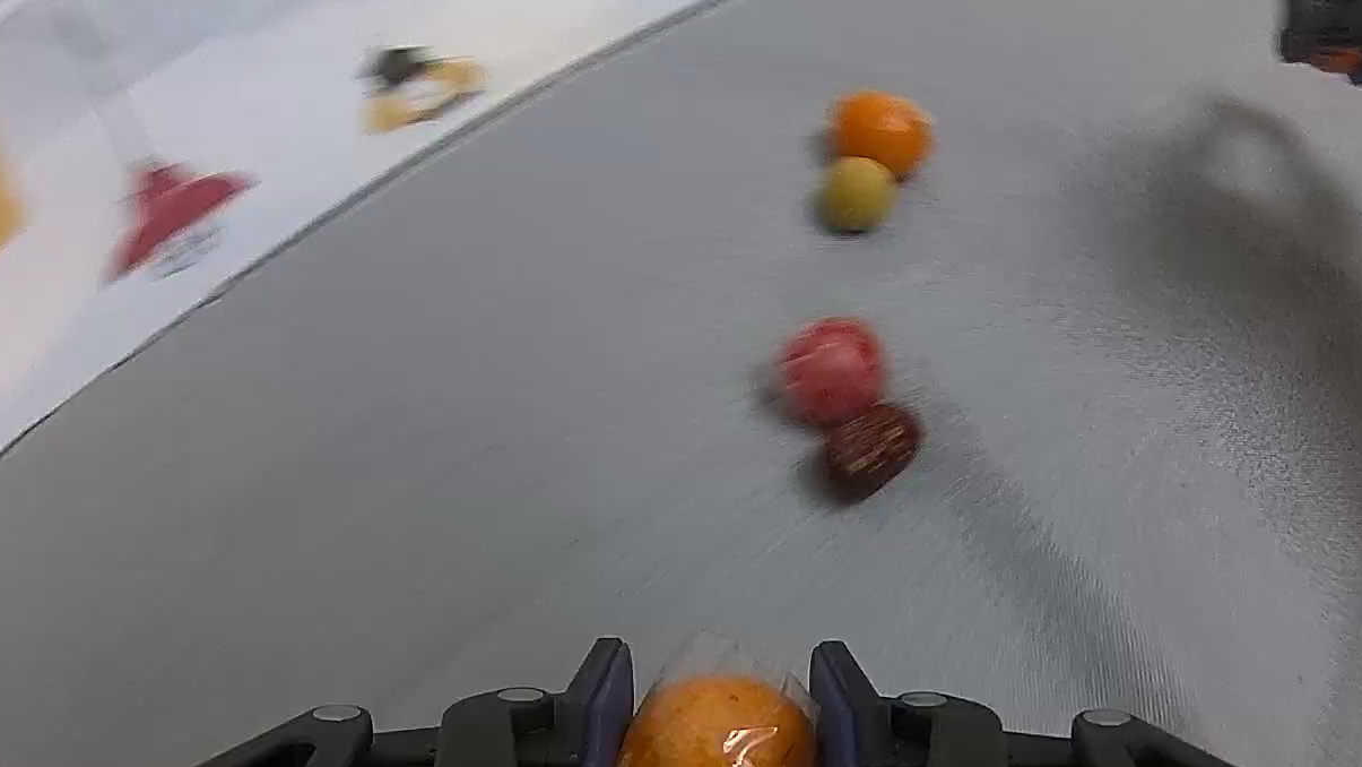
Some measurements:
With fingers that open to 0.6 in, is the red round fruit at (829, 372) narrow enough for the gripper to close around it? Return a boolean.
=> False
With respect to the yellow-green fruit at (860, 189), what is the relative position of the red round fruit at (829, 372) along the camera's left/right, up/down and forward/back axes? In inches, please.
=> Left: 0.8 in, down: 2.8 in, back: 2.2 in.
